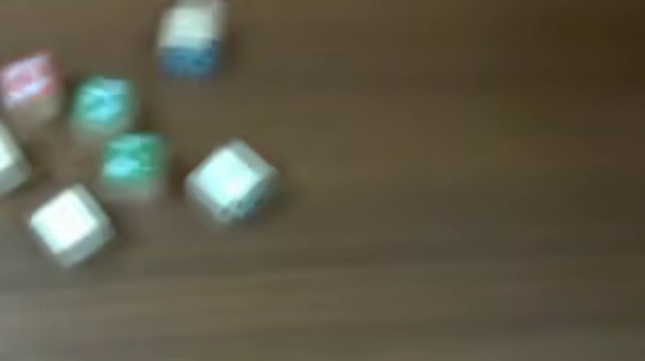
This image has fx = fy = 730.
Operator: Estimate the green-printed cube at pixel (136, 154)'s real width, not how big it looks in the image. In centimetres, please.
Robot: ~4.0 cm.
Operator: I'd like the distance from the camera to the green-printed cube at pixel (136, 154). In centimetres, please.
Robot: ~44.1 cm.
